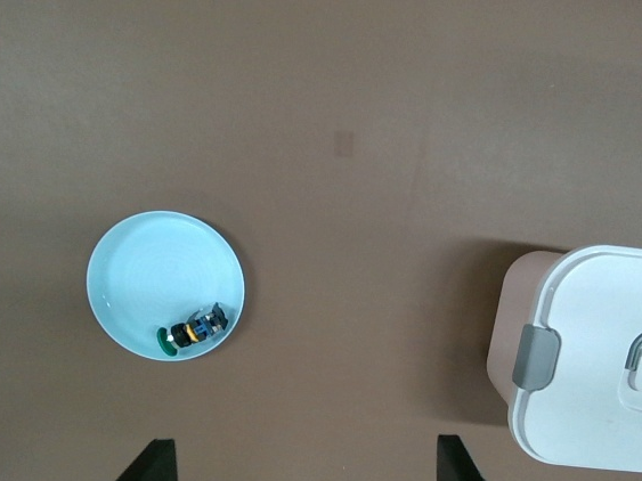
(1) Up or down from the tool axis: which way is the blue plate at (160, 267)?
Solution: up
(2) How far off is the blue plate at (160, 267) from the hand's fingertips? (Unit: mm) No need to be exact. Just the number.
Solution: 435
